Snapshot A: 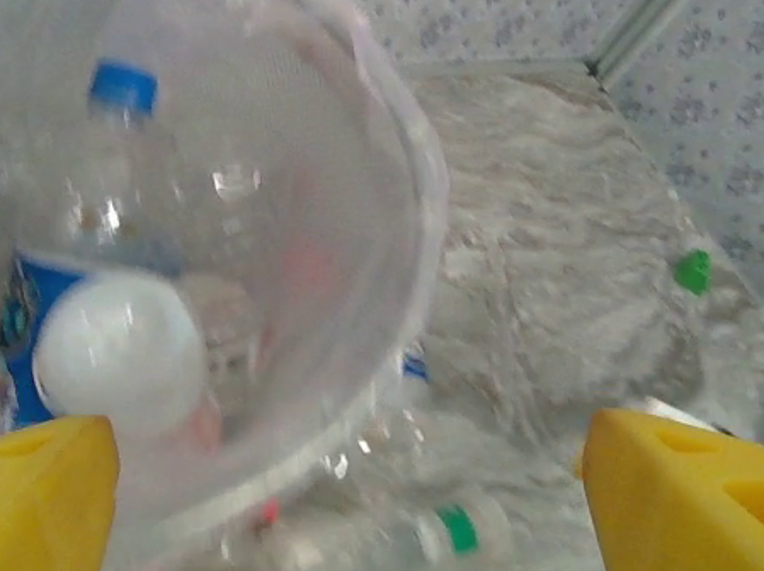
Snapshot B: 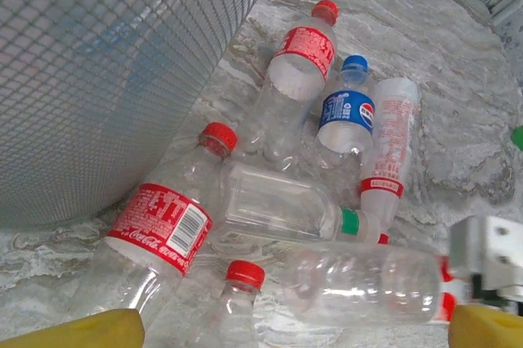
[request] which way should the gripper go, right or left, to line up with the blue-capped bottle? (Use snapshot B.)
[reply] right
